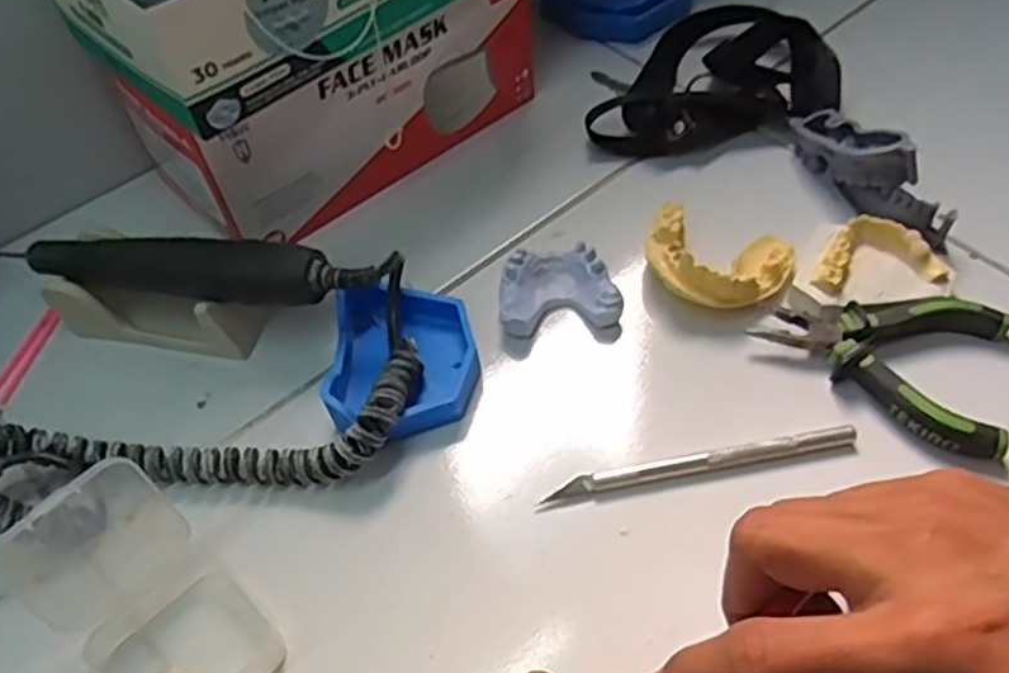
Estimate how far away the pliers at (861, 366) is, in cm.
38.6
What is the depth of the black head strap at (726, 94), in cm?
49.9
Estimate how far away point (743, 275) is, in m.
0.398
